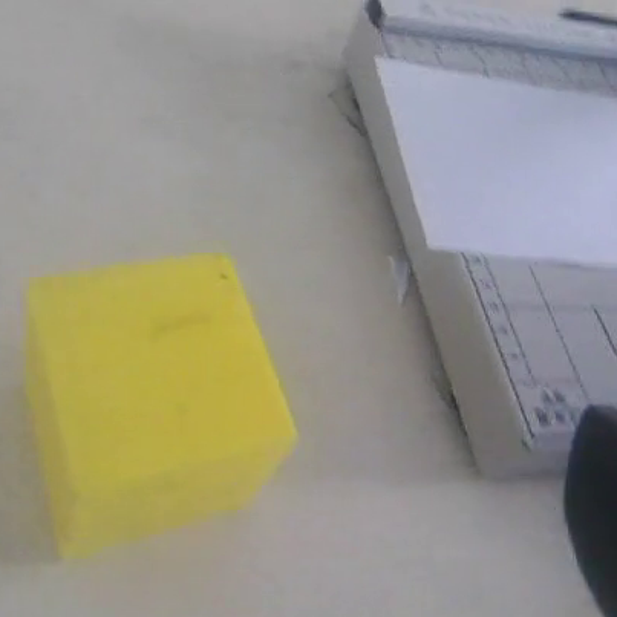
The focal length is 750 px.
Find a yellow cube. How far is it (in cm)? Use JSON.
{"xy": [156, 391], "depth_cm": 20.0}
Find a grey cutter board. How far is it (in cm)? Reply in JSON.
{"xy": [610, 359], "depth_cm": 28.5}
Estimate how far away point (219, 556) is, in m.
0.244
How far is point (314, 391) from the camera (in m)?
0.288
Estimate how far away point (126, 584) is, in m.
0.232
